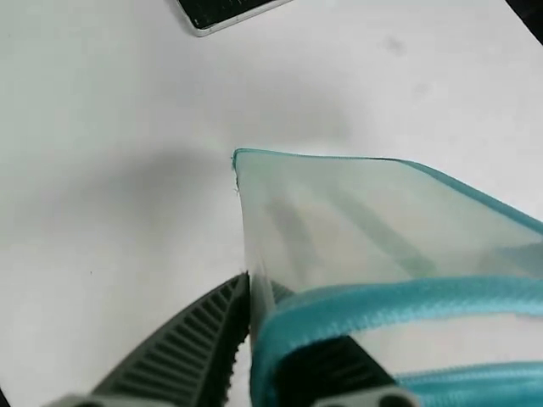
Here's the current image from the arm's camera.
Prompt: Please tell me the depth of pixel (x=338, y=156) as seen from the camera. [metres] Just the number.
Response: 0.358

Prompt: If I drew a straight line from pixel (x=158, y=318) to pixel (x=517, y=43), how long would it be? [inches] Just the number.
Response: 17.8

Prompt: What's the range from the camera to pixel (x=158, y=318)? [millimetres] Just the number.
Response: 305

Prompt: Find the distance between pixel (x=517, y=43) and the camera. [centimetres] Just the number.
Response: 41.0

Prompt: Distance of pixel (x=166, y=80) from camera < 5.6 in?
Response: no

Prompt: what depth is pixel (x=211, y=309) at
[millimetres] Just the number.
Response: 111

